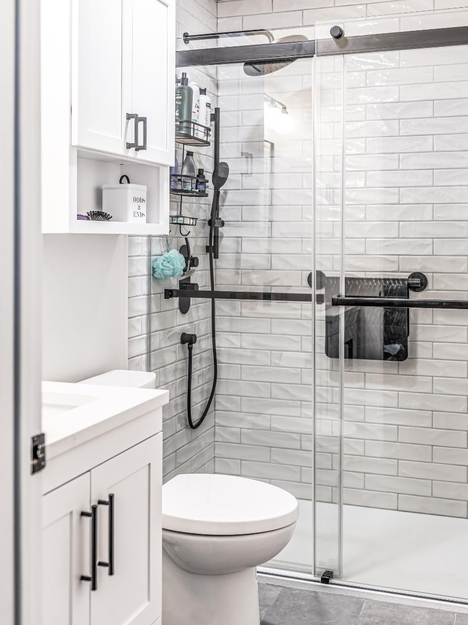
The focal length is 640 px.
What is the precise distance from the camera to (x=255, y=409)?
2.46 m

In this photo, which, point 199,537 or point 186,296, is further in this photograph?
point 186,296

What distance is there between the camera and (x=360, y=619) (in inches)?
81.7

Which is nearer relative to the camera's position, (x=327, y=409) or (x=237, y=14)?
(x=327, y=409)

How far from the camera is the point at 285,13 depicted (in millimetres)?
3023

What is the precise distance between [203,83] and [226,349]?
100 cm

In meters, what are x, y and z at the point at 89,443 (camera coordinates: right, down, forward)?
(-0.29, 0.26, 1.28)

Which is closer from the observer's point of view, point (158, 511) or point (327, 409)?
point (158, 511)

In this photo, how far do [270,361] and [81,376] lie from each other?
75cm

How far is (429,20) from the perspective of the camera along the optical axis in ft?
7.13

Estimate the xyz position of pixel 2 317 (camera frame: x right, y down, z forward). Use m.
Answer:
(-0.28, 0.01, 0.76)

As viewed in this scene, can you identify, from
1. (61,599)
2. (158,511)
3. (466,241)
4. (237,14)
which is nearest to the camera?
(61,599)

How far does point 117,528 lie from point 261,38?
1822mm

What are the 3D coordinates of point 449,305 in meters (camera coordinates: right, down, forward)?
(0.76, -0.02, 2.27)

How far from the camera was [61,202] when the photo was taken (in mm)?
1602

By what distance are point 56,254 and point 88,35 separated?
592mm

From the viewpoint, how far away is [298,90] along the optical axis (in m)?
2.29

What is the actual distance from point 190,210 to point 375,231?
68cm

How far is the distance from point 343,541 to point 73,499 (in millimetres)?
1486

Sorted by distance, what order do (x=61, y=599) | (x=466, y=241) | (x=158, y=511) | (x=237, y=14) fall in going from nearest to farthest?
(x=61, y=599) < (x=158, y=511) < (x=466, y=241) < (x=237, y=14)

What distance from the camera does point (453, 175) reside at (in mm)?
2213

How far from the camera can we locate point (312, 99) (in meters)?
2.28

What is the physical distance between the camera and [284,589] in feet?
7.47
